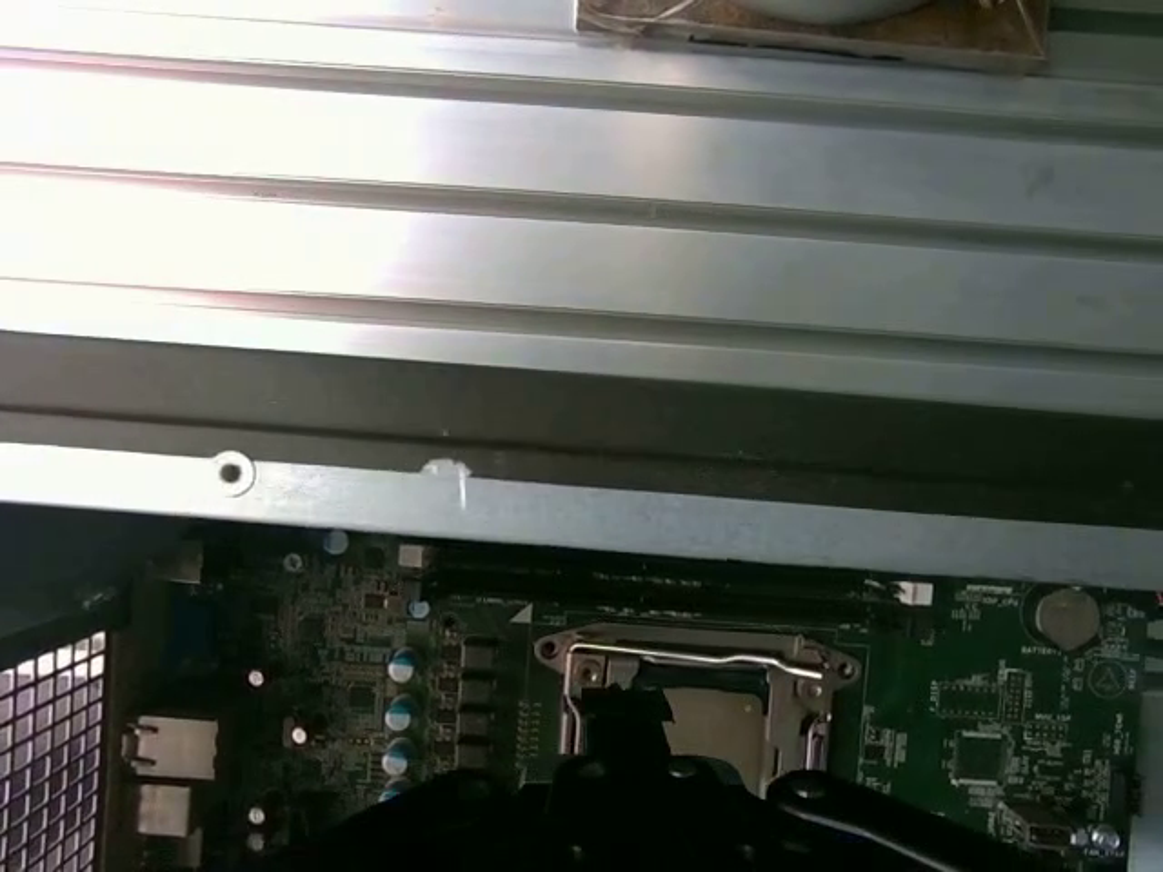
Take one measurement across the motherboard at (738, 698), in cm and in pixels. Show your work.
Real size: about 30.2 cm
Edge pixels: (171, 697), (1140, 699)
Size in pixels = sqrt((1140 - 171)^2 + (699 - 697)^2) = 969 px
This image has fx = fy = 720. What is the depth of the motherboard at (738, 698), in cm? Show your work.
Depth = focal length * real size / size in pixels = 720 * 30.2 / 969 = 22.4 cm
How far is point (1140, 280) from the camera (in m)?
0.250
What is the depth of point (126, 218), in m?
0.250
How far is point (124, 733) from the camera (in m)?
0.197
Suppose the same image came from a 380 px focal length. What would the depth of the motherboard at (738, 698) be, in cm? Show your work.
Depth = focal length * real size / size in pixels = 380 * 30.2 / 969 = 11.8 cm
